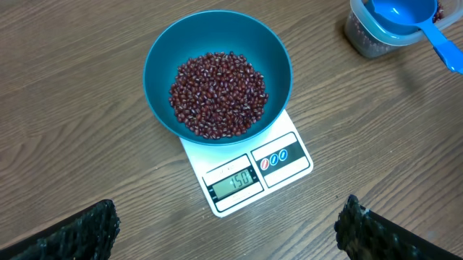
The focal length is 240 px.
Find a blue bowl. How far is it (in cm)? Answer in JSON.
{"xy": [214, 31], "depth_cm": 31.0}
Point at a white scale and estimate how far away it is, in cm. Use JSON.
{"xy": [243, 170], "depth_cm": 32.1}
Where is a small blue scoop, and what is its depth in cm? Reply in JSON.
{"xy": [410, 14], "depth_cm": 36.4}
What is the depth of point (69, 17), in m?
0.404
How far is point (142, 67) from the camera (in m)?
0.380
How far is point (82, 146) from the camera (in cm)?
34.4
